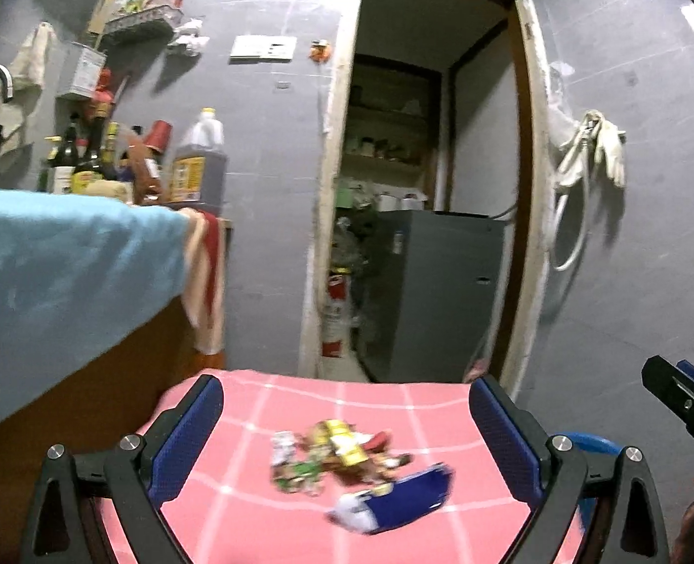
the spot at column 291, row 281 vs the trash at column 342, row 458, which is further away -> the spot at column 291, row 281
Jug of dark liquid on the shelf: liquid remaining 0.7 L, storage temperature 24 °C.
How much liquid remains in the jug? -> The jug has 0.7 L of liquid remaining.
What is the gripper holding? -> Nothing
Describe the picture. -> An open gripper faces a pink surface with crumpled wrappers on it, in a grey-walled room with bottles on a shelf and an open doorway behind.
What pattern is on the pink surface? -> It has pale lines crossing in a grid.
